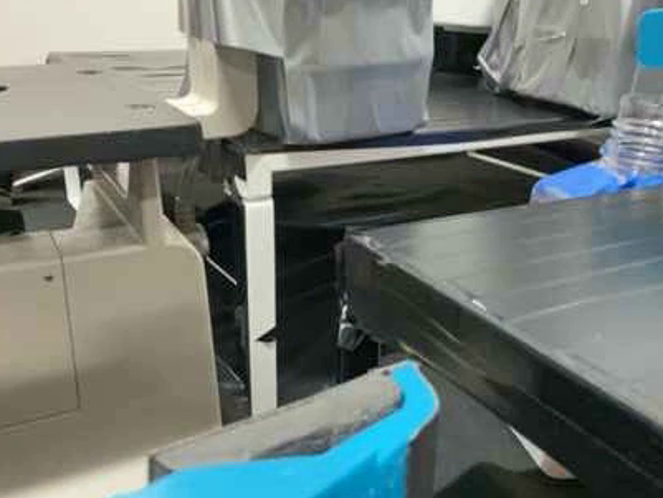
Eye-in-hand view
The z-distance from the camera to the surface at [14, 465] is 31.4 cm.
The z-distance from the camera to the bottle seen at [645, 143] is 33.4 cm.
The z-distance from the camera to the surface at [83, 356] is 31.5 cm.
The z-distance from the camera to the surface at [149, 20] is 88.2 cm.
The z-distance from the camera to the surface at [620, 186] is 32.7 cm.
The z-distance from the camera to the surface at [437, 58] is 65.1 cm.
